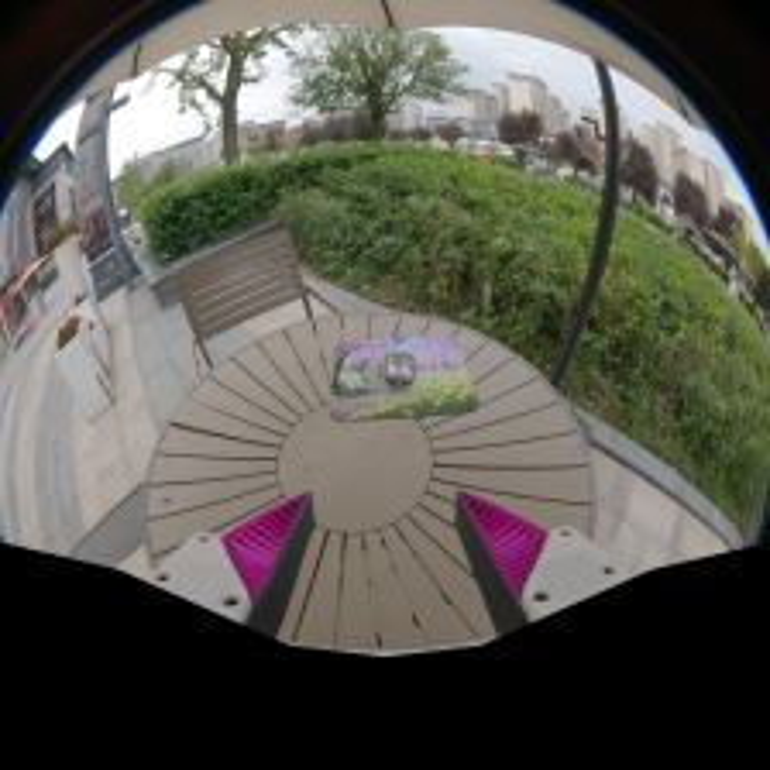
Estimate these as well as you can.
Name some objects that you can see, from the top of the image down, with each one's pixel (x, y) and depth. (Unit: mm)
green tree: [256, 146]; 3643 mm
brown slatted chair: [256, 273]; 1039 mm
colorful floral mouse pad: [393, 376]; 563 mm

